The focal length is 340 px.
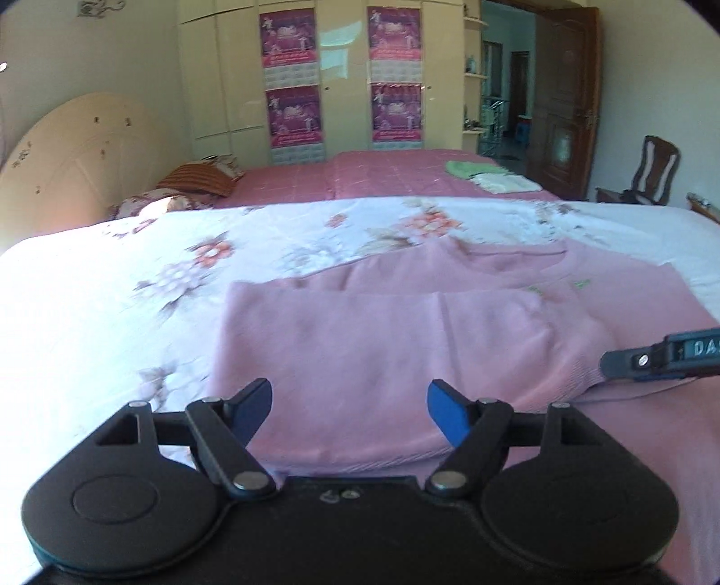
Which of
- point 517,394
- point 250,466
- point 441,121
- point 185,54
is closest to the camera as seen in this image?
point 250,466

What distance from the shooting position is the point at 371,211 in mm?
463

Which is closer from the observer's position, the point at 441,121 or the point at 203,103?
the point at 203,103

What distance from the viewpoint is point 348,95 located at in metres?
2.058

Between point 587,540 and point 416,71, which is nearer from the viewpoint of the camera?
point 587,540

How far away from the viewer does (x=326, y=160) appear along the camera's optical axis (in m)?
2.326

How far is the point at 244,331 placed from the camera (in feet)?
0.856

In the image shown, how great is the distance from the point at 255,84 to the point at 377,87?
0.869 metres

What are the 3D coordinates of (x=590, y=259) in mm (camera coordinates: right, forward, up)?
(303, 347, 59)

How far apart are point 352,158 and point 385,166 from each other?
0.266m

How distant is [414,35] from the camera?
1.795 m

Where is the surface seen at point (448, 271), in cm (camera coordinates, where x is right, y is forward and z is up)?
(9.9, 33.3, 3.5)

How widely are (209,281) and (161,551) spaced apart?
33.8 centimetres

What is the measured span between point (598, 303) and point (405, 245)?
232 millimetres

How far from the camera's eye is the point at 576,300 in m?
0.286

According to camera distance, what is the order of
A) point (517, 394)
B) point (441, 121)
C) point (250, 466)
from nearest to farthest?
1. point (250, 466)
2. point (517, 394)
3. point (441, 121)

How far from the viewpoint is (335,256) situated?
372mm

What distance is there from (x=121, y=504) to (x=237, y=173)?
6.414ft

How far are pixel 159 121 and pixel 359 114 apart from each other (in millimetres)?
1379

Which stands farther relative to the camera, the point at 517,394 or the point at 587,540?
the point at 517,394

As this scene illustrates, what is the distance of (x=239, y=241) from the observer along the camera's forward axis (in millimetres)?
412

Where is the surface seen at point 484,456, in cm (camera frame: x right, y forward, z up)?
(3.1, 6.8, -3.5)

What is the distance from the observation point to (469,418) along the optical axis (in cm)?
10.2
